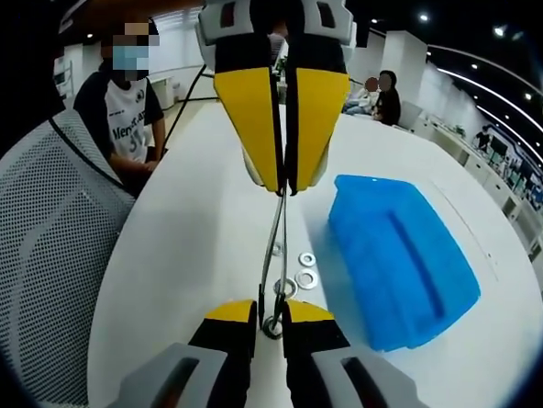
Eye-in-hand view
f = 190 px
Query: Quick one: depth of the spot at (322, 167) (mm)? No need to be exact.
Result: 70 millimetres
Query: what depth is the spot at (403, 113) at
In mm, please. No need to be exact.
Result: 1870 millimetres
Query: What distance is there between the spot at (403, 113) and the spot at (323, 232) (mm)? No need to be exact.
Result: 2624 millimetres
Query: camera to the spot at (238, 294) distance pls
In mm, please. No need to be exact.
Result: 138 millimetres
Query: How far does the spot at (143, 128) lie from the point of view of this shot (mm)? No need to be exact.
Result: 626 millimetres
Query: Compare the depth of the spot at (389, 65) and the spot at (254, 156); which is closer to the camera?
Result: The spot at (254, 156)
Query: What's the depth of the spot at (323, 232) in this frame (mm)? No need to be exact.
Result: 198 millimetres
